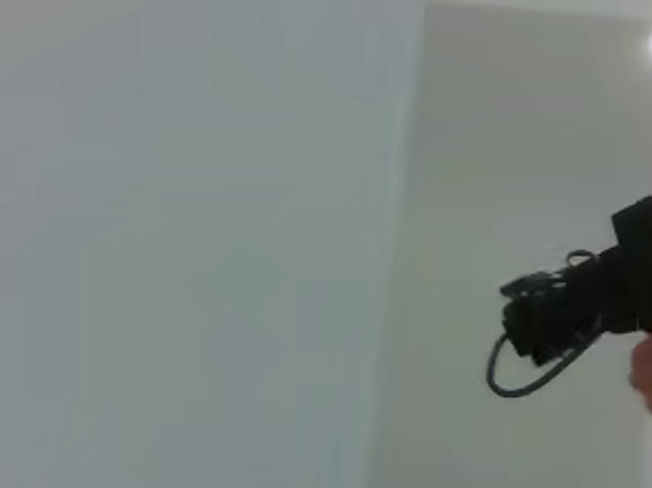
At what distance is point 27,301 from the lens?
85.1 centimetres

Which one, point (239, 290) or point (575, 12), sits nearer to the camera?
point (239, 290)

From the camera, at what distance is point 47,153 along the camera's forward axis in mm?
885

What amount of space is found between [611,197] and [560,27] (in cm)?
26.8

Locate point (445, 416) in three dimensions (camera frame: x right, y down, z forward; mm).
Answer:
(157, 227, 1766)

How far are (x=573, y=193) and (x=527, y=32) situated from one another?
0.833ft

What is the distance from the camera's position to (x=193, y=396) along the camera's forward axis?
2.737ft

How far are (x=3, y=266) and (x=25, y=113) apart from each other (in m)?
0.106

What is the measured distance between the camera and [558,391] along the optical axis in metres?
1.781

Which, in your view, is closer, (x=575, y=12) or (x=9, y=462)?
(x=9, y=462)

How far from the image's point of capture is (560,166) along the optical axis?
6.241 ft

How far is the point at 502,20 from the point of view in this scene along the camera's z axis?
77.94 inches

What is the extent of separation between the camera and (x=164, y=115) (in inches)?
35.40

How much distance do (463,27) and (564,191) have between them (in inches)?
11.20

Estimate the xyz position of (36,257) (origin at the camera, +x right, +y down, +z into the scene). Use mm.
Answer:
(-186, 8, 861)

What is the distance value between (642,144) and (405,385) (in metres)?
0.485

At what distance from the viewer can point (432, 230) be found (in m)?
1.862

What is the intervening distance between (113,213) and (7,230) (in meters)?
0.069

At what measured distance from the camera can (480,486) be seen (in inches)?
68.17

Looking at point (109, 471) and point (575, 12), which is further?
point (575, 12)

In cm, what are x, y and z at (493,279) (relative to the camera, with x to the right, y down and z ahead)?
(22.7, 4.9, 183.8)
